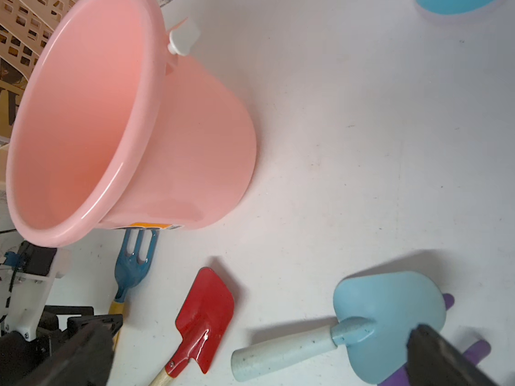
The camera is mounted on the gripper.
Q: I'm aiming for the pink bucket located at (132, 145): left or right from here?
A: Pretty sure it's left.
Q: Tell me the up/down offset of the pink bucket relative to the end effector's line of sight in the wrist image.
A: 1.0 cm up.
